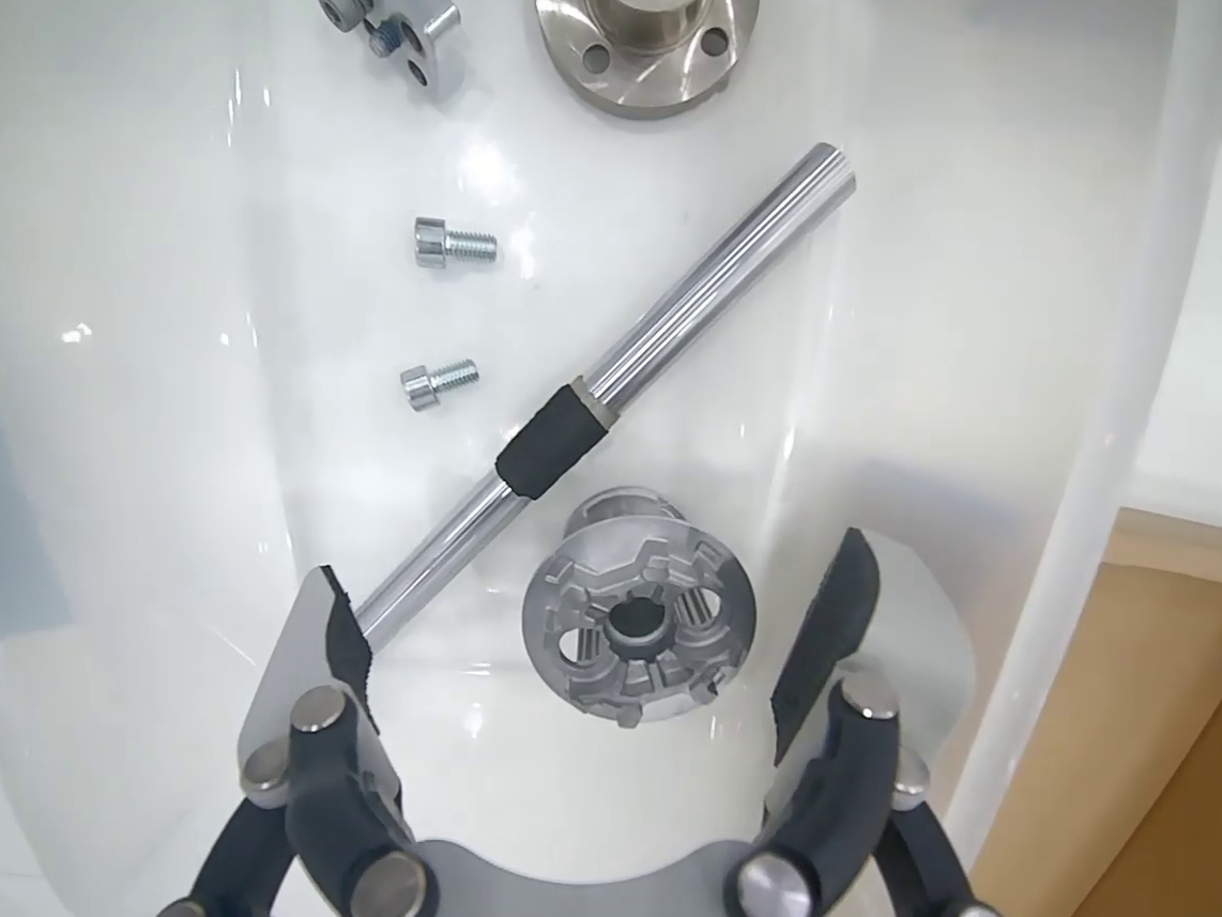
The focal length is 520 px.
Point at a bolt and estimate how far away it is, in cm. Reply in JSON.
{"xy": [424, 383], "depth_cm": 16.3}
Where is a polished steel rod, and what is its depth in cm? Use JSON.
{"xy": [819, 183], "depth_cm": 14.5}
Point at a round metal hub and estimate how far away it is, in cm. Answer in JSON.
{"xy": [643, 34], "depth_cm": 12.1}
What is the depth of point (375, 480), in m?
0.176
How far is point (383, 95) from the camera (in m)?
0.139
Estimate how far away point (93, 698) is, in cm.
19.8
